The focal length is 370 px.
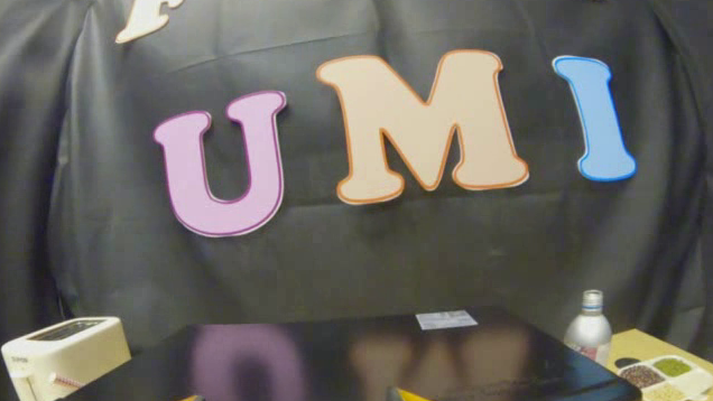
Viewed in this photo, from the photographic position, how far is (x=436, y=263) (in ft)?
2.004

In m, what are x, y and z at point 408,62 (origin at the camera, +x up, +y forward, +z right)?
(0.302, 0.646, 0.104)

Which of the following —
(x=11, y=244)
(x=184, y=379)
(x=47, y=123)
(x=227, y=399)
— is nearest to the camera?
(x=227, y=399)

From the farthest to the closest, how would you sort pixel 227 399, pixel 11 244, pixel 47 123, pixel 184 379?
pixel 47 123 > pixel 11 244 > pixel 184 379 > pixel 227 399

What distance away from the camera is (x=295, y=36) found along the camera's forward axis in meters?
0.684

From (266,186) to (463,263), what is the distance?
38.1 cm

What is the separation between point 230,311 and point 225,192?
0.879ft

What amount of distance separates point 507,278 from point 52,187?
104.3cm

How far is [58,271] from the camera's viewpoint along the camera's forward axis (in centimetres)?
66.5

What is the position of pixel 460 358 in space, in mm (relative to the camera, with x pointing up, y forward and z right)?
(-111, 205, 69)

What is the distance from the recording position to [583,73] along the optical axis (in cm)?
61.4

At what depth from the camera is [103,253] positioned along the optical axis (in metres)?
0.677

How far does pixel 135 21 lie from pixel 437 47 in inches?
31.17

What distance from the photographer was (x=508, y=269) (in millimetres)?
601

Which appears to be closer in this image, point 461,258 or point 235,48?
point 461,258

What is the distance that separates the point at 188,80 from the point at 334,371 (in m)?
0.747

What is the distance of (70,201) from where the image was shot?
689 mm

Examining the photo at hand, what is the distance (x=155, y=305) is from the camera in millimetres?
661

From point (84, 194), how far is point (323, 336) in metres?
0.752

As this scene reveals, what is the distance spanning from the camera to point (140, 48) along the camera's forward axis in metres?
0.746

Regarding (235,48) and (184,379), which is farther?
(235,48)

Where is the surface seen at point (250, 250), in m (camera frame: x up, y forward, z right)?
(-0.102, 0.647, -0.193)
